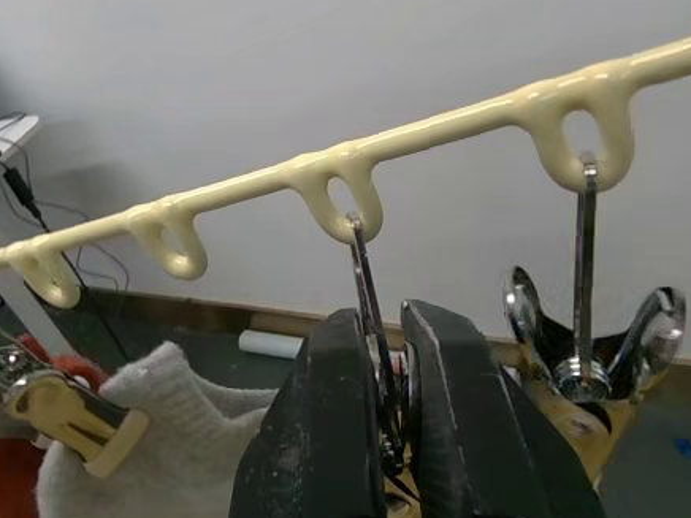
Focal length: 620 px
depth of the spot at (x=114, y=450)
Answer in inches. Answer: 5.4 inches.
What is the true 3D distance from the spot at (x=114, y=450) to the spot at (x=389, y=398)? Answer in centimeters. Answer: 8.0 centimeters.
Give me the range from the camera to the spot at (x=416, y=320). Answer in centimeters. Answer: 9.2 centimeters.
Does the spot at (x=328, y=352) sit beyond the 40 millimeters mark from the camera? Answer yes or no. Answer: Yes.
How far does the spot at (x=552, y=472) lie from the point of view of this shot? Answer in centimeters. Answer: 6.5 centimeters.
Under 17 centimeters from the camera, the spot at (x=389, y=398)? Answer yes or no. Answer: Yes.
